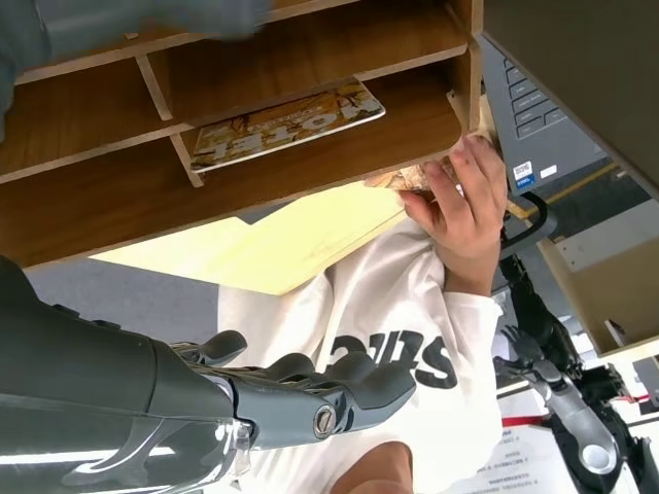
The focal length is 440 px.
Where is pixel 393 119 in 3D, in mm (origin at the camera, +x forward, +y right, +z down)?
(173, 24, -49)

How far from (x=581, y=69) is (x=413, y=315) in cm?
45.1

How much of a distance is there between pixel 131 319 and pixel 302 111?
218.5 cm

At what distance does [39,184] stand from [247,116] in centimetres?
10.1

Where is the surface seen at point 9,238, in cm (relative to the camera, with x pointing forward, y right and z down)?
(17.0, -13.1, -0.4)

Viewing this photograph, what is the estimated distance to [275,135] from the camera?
0.136 meters

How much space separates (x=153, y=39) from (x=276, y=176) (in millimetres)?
61

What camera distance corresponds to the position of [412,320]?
1.956 feet

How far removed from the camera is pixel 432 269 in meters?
0.616

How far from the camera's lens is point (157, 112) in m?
0.148

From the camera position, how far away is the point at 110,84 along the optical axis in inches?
6.11

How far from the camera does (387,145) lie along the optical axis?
0.552 feet

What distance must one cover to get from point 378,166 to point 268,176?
0.041m

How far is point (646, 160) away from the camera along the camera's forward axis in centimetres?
13.4

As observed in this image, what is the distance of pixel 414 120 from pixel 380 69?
0.098 feet

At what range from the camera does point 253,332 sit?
580mm

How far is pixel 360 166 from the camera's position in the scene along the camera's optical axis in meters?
0.166

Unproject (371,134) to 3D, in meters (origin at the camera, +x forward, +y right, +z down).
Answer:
(0.171, 0.015, -0.043)
